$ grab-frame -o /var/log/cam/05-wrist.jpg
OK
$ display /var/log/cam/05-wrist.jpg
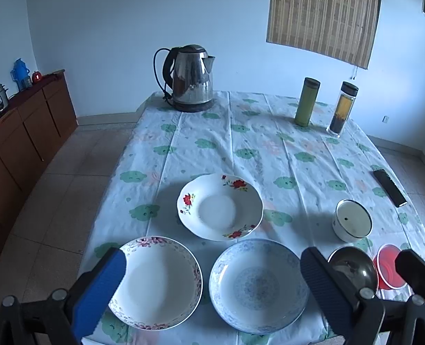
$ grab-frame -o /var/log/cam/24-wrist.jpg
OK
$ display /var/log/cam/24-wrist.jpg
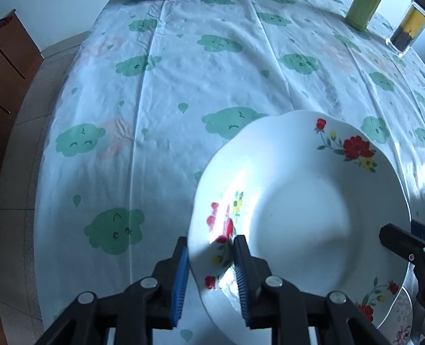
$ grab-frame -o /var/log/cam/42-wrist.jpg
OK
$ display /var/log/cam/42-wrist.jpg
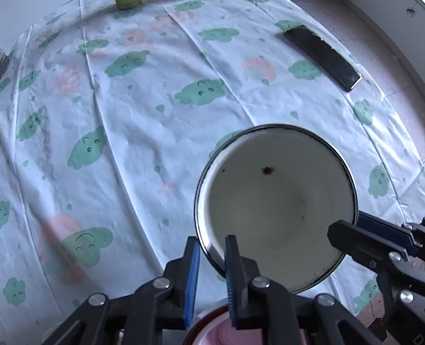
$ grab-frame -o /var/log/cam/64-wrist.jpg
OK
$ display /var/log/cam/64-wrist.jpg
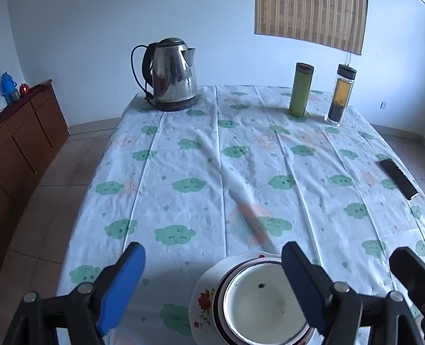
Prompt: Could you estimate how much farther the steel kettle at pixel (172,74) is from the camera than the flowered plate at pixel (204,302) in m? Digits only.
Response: 0.394

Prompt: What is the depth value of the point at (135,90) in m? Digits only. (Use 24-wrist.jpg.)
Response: 0.238

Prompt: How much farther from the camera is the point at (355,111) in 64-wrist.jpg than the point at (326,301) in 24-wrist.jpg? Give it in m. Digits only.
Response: 0.699

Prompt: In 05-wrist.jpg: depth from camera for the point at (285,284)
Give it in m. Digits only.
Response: 0.323

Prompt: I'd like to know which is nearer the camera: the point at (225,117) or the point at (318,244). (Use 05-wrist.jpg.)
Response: point at (318,244)

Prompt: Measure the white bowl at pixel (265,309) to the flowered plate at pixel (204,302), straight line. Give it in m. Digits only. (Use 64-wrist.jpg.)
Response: 0.082

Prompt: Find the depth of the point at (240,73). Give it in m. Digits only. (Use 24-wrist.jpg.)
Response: 0.249

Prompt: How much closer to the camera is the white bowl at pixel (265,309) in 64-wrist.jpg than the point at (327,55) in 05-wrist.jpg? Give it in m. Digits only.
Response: 1.426

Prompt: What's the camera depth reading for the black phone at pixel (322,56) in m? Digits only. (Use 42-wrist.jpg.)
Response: 0.300

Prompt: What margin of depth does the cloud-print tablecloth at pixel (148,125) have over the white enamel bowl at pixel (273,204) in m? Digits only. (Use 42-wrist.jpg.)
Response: 0.086

